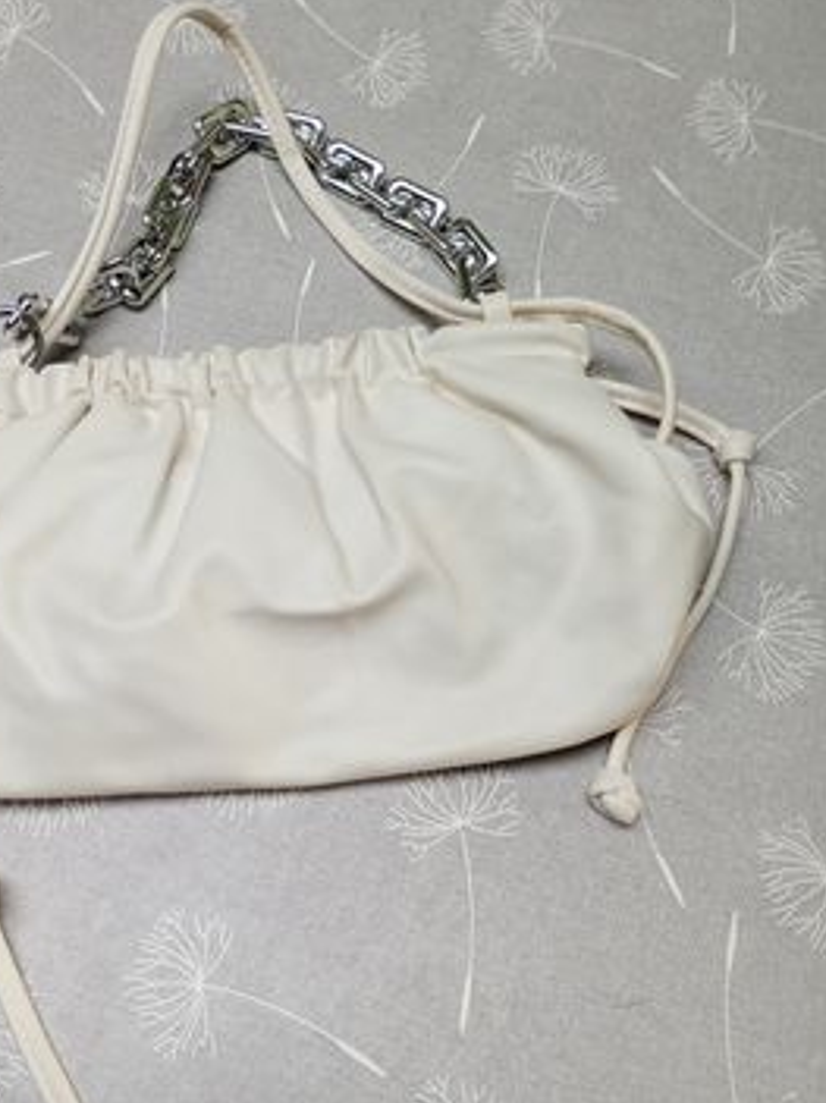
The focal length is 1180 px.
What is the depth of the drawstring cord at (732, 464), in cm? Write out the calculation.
Opposite edges: (651, 394), (627, 828)
Physical span: about 14.9 cm
Span in pixels = sqrt((651 - 627)^2 + (828 - 394)^2) = 435 px
Distance = focal length * physical span / span in pixels = 1180 * 14.9 / 435 = 40.4 cm
